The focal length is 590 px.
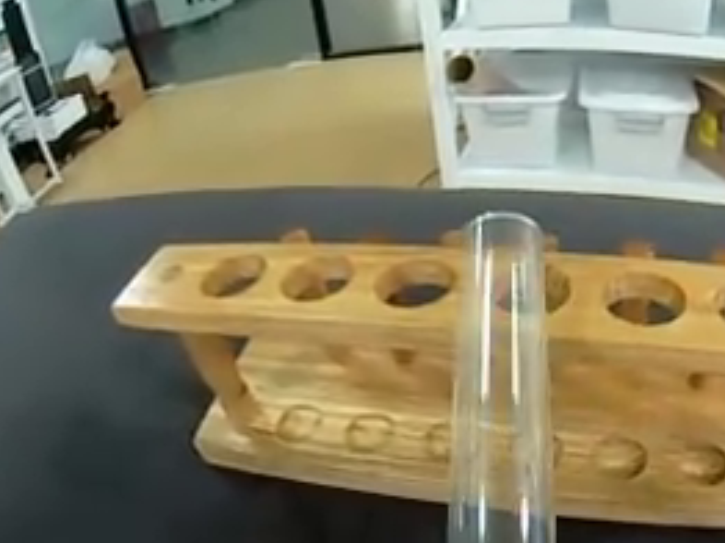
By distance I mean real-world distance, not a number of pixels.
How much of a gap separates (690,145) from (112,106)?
11.352 ft

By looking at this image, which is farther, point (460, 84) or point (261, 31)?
point (261, 31)

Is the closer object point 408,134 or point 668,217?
point 668,217

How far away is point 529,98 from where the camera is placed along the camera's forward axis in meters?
1.424

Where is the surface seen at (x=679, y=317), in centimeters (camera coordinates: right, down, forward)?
(7.5, 1.0, 12.5)

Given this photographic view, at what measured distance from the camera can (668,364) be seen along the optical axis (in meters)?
0.122

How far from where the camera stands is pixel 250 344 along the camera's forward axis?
26.7cm

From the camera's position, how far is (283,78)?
3377 millimetres

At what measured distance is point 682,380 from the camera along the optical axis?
0.612 ft

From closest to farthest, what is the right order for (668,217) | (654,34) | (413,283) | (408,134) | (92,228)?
(413,283), (668,217), (92,228), (654,34), (408,134)

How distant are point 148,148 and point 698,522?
10.642ft

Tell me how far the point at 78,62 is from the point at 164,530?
4.098 metres

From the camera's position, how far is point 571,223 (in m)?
0.311

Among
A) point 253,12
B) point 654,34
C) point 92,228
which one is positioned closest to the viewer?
point 92,228

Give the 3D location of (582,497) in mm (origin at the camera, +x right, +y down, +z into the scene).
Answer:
(69, 72, 167)

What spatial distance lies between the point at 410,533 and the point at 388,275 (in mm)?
90

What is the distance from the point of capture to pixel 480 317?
132mm

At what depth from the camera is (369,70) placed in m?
3.140

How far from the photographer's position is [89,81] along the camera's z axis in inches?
135.14

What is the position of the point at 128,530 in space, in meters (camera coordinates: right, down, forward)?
(-0.104, 0.100, 0.215)

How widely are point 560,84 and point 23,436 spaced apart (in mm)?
1534

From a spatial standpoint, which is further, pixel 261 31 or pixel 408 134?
pixel 261 31
